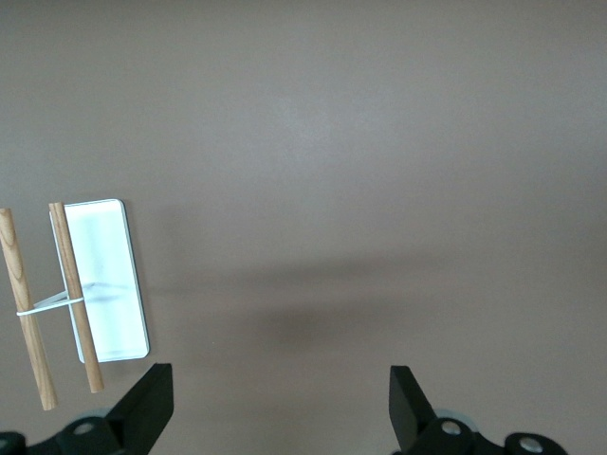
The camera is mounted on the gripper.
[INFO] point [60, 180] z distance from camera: 522 millimeters
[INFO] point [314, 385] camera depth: 551 millimeters
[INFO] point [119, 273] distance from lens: 533 millimeters
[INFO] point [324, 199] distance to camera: 513 millimeters
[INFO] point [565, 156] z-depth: 495 millimeters
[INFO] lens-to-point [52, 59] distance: 500 millimeters
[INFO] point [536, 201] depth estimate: 505 millimeters
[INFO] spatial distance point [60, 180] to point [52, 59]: 165 millimeters
